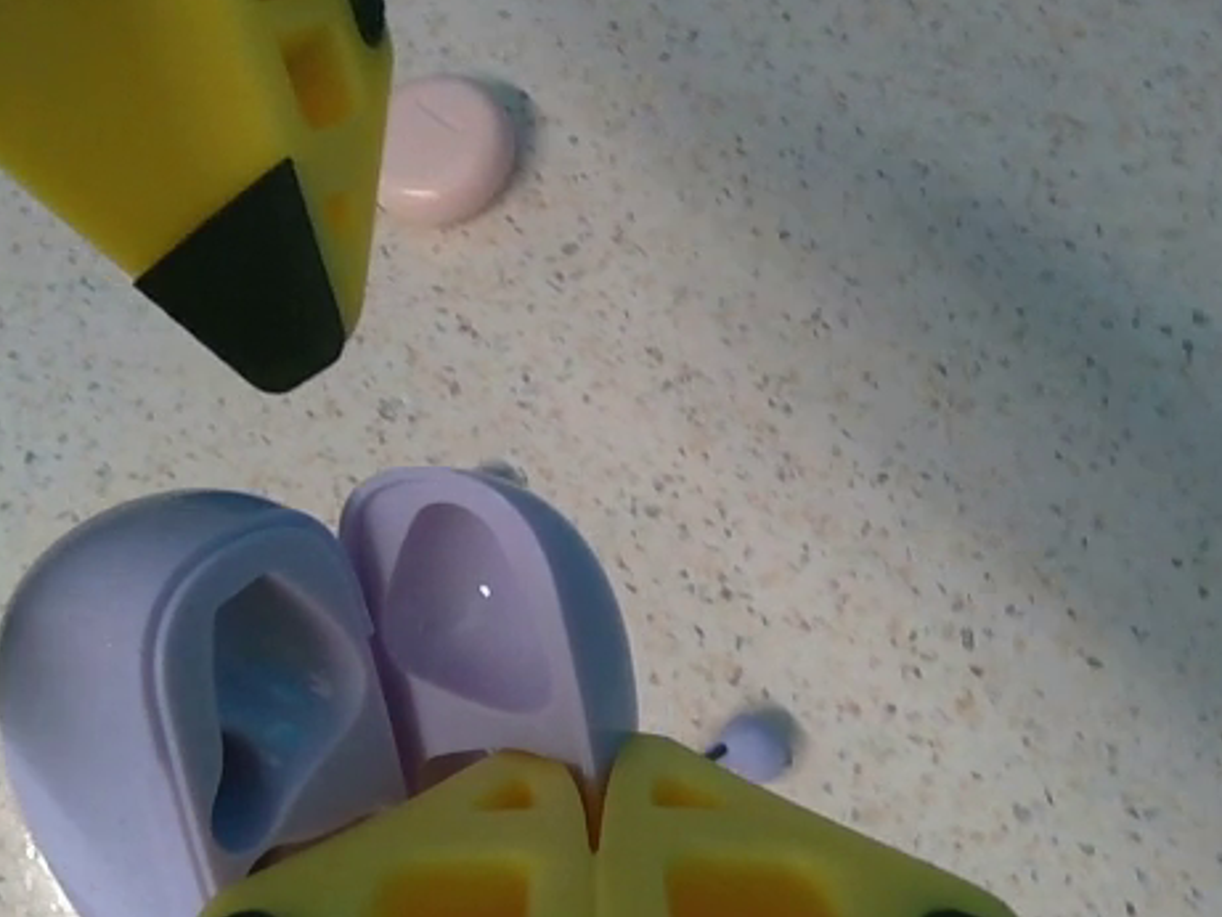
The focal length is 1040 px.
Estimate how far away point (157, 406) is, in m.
0.316
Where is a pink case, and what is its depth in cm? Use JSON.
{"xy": [441, 152], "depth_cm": 30.8}
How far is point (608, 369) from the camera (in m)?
0.294
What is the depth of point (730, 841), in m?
0.072
